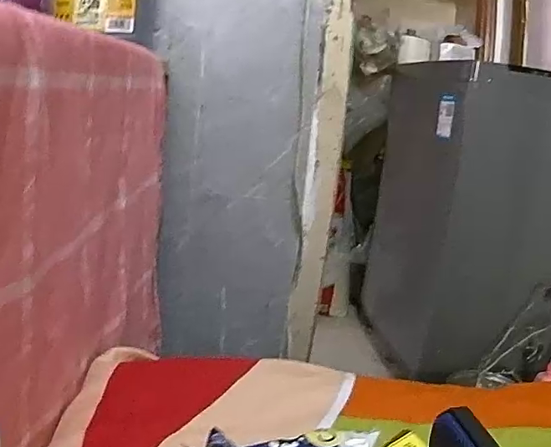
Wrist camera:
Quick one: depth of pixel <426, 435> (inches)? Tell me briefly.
Pixel <426, 435> has a depth from the camera of 12.3 inches.

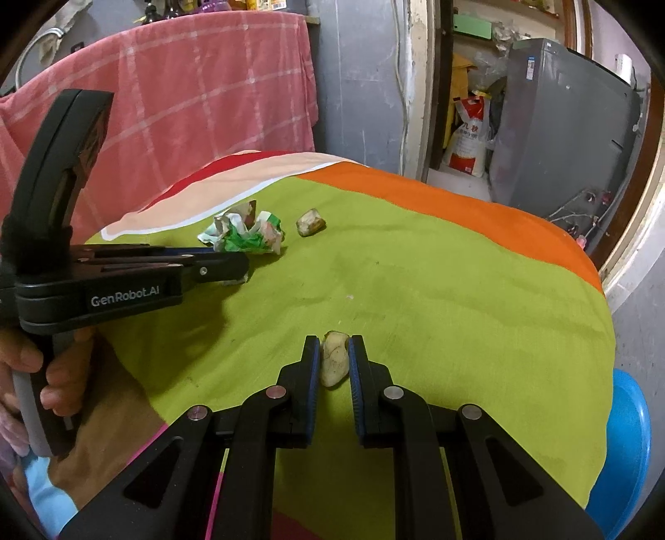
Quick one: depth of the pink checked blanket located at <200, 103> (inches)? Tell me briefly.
The pink checked blanket located at <200, 103> has a depth from the camera of 10.5 inches.

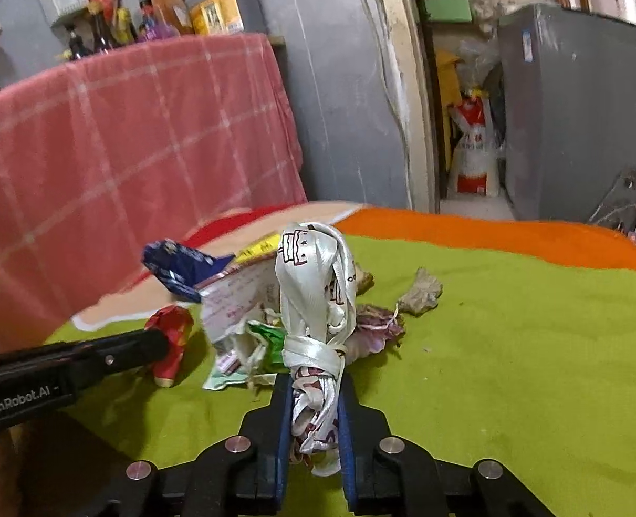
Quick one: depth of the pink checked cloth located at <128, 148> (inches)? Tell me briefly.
The pink checked cloth located at <128, 148> has a depth from the camera of 11.4 inches.

